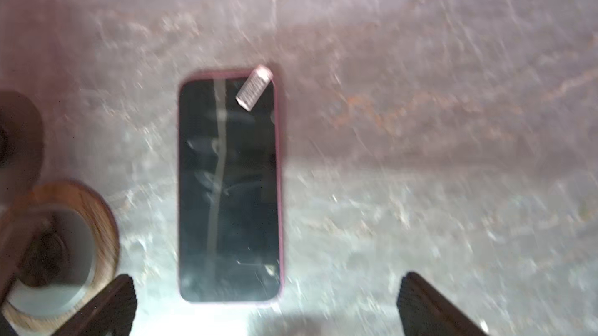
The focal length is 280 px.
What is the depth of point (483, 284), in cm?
18.6
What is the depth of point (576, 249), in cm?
18.5
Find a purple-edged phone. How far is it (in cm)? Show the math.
Location: (229, 187)
Opposite edges: (177, 184), (280, 184)
Apparent size = 280 - 177 = 103 px
Physical size: about 7.1 cm
Depth = focal length * physical size / apparent size = 280 * 7.1 / 103 = 19.3 cm
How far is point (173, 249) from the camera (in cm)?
19.8
